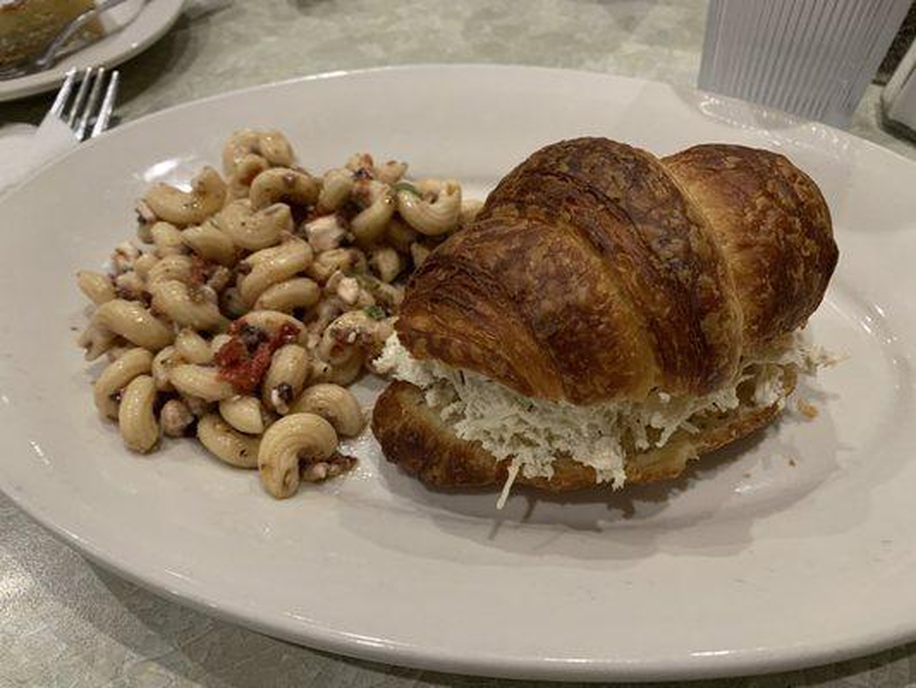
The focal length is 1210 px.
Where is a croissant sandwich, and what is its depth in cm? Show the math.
Pixel: (607, 317)
Edge pixels: (373, 427), (827, 214)
Size in the image = √((827 − 373)² + (427 − 214)²) = 501 px
Real size ≈ 14.5 cm
Distance = focal length × real size / size in the image = 1210 × 14.5 / 501 = 35.0 cm
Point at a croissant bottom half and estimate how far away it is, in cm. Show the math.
Pixel: (480, 466)
Edge pixels: (384, 446), (779, 411)
Size in the image = √((779 − 384)² + (446 − 411)²) = 397 px
Real size ≈ 12.0 cm
Distance = focal length × real size / size in the image = 1210 × 12.0 / 397 = 36.6 cm
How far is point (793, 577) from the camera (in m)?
0.333
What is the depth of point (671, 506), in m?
0.367
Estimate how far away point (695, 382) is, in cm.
34.4
